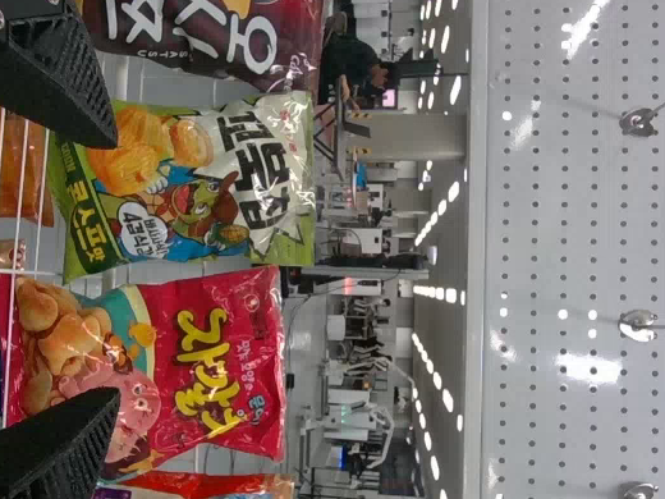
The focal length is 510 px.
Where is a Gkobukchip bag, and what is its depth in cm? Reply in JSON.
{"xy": [203, 184], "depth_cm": 41.2}
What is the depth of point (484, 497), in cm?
42.2
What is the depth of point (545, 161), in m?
0.430
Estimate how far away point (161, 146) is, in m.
0.409
